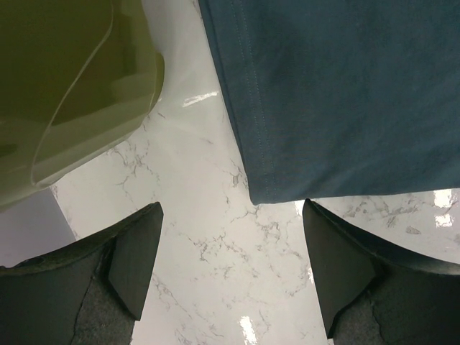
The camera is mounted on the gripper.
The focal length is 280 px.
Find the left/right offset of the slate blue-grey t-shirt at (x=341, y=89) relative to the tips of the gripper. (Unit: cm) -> right 7 cm
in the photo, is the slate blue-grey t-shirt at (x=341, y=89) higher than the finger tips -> yes
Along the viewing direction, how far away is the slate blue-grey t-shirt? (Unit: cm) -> 19 cm
